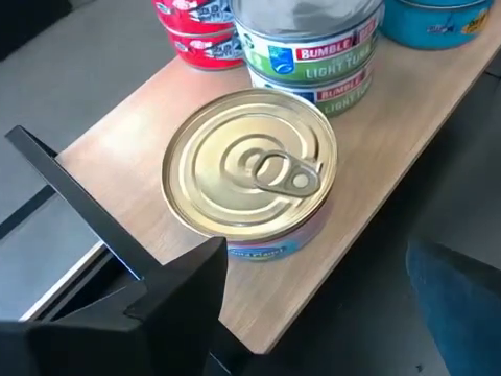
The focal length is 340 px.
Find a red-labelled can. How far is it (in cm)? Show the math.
Position in the image: (212, 51)
Endpoints: (205, 34), (205, 69)
Size in pixels = 69 - 34 = 35 px
Physical size ~ 2.6 cm
Depth = focal length * physical size / size in pixels = 340 * 2.6 / 35 = 25.3 cm
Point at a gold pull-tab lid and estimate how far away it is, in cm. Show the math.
Position in the image: (300, 184)
Endpoints: (254, 167), (319, 180)
Size in pixels = sqrt((319 - 254)**2 + (180 - 167)**2) = 66 px
Physical size ~ 3.1 cm
Depth = focal length * physical size / size in pixels = 340 * 3.1 / 66 = 16.0 cm
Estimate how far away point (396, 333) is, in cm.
28.8
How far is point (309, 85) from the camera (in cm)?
19.1
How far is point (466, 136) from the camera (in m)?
0.369
